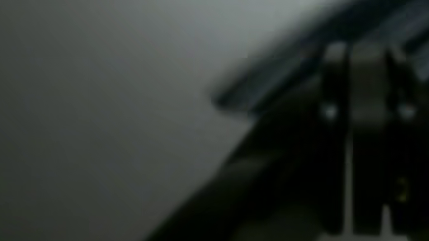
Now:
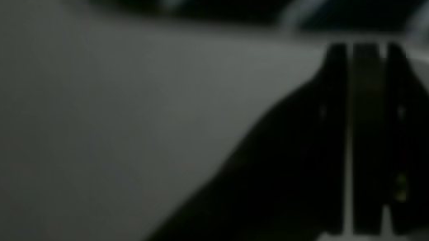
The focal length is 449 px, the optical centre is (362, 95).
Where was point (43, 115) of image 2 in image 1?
[212, 170]
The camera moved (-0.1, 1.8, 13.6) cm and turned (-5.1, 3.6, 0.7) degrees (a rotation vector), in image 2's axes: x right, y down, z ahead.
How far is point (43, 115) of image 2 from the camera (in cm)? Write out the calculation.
In image 1: (212, 170)
Lens distortion: small
Without the rotation = (212, 170) rotated by (5.1, -3.6, -0.7) degrees = (182, 133)
Parallax in x = 182 - 43 = 139 px
Pixels from centre = 182 - 362 = -180 px
Depth = (focal length * move right - pixels from centre * move ahead) / parallax = (449 * (-0.1) - (-180) * 13.6) / 139 = (-44.9 - (-2448)) / 139 = 2403.1 / 139 = 17.3 cm
